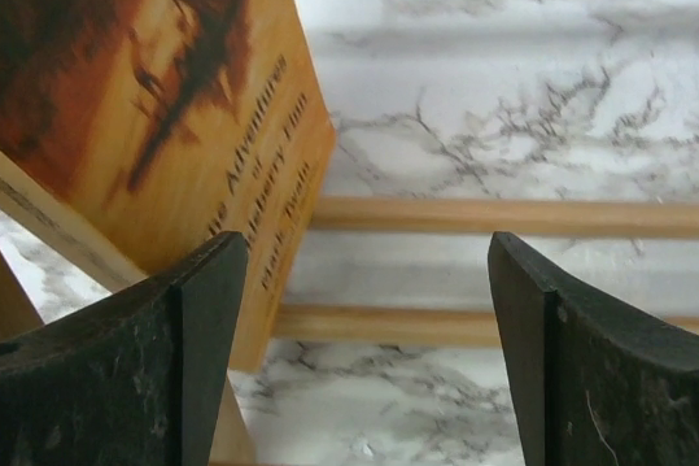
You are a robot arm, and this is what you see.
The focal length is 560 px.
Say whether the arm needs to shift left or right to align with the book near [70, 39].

left

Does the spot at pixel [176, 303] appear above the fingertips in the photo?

no

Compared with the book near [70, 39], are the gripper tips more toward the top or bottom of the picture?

bottom

